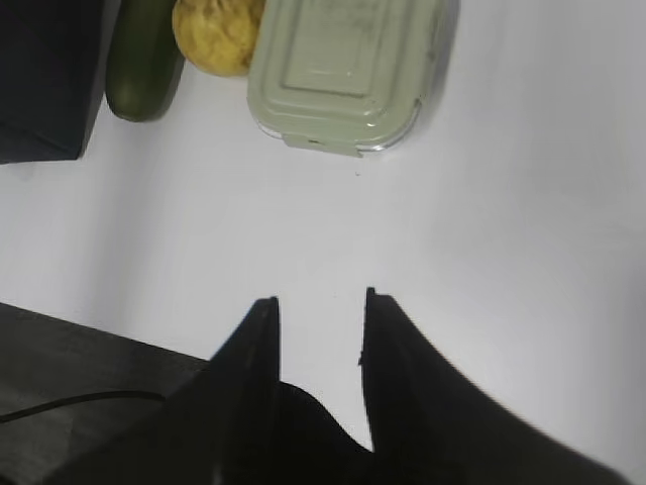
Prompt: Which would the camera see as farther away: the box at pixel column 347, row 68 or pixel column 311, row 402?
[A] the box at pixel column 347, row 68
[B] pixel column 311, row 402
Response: B

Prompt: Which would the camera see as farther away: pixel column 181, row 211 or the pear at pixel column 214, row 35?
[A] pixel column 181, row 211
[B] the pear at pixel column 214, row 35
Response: A

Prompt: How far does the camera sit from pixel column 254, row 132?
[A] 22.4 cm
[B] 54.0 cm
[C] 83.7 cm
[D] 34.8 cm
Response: D

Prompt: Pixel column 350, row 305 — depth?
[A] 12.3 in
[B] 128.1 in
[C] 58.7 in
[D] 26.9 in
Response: A

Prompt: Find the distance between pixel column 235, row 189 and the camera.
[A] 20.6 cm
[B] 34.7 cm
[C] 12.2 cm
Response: B

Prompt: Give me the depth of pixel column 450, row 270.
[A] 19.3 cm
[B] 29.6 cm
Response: B

